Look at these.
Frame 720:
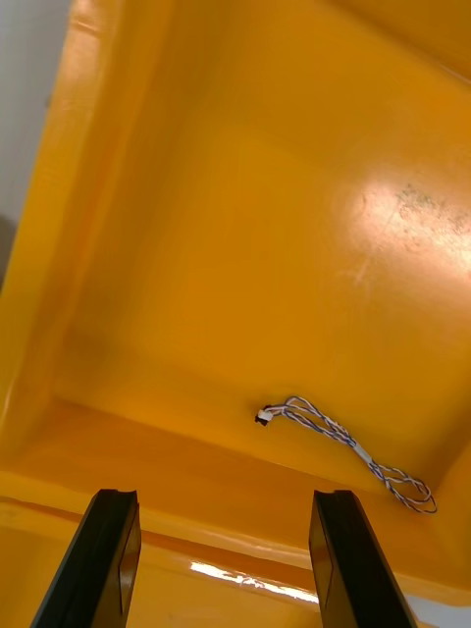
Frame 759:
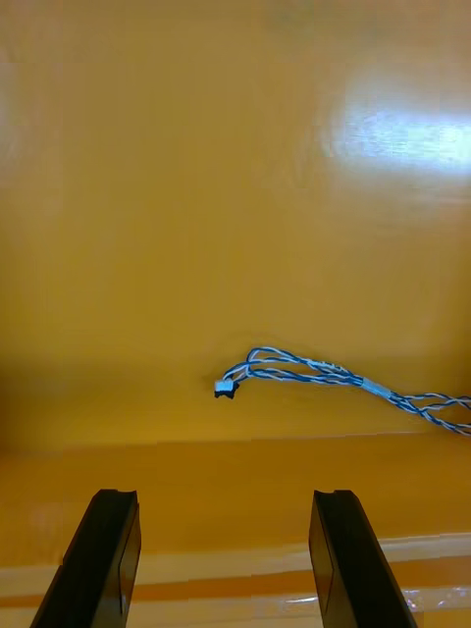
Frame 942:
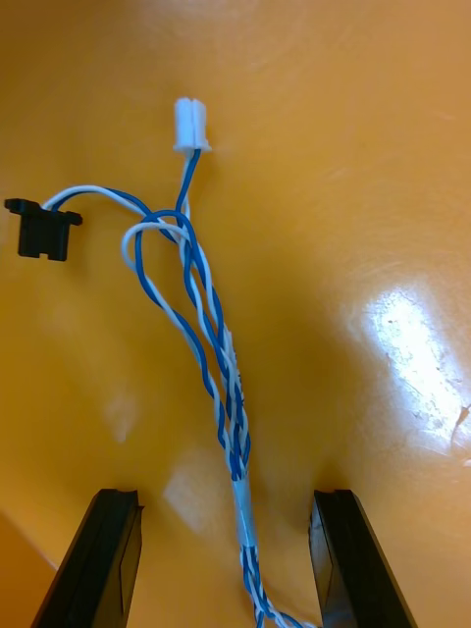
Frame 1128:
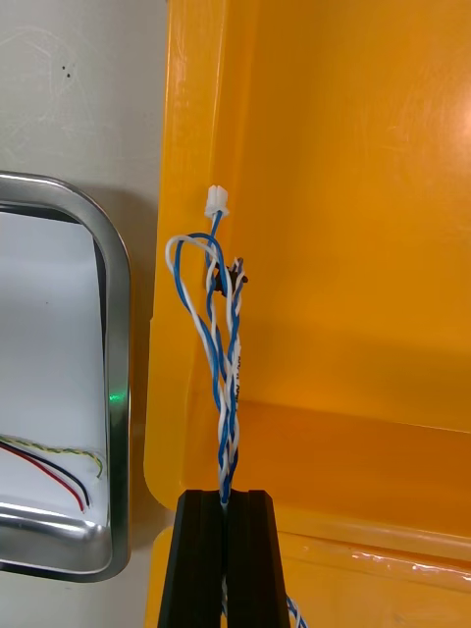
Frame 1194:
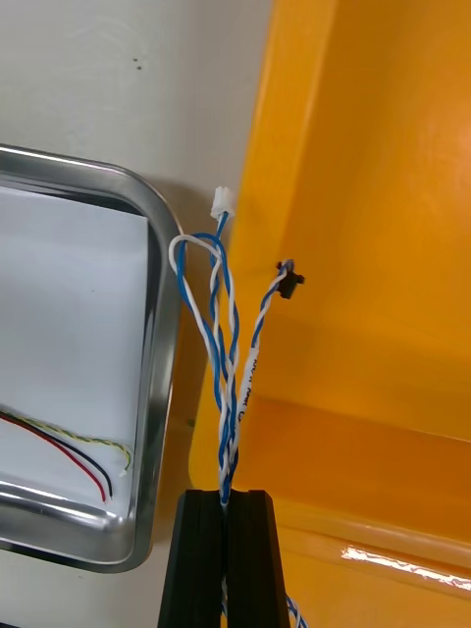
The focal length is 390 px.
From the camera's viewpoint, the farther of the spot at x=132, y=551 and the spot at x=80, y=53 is the spot at x=132, y=551.
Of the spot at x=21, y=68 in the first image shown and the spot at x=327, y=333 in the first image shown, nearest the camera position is the spot at x=21, y=68 in the first image shown.
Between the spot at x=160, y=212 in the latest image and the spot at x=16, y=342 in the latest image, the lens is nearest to the spot at x=160, y=212 in the latest image.
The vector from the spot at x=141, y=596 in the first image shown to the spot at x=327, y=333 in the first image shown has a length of 0.271 metres.
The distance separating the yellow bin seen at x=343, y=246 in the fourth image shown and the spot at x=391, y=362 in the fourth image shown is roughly 0.068 metres.
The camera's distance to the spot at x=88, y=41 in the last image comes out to 0.167 metres.
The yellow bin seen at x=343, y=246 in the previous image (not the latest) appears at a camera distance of 0.182 metres.
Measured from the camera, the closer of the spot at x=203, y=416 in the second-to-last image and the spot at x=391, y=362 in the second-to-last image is the spot at x=203, y=416 in the second-to-last image.
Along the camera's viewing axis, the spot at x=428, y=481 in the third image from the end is 0.100 metres out.
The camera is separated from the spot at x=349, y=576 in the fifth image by 0.267 metres.
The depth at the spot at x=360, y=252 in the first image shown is 0.236 metres.
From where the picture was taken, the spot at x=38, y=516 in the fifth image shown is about 0.269 metres away.
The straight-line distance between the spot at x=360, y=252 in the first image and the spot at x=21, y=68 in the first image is 0.209 metres.
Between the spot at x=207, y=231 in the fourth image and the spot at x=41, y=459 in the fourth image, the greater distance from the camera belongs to the spot at x=41, y=459 in the fourth image.
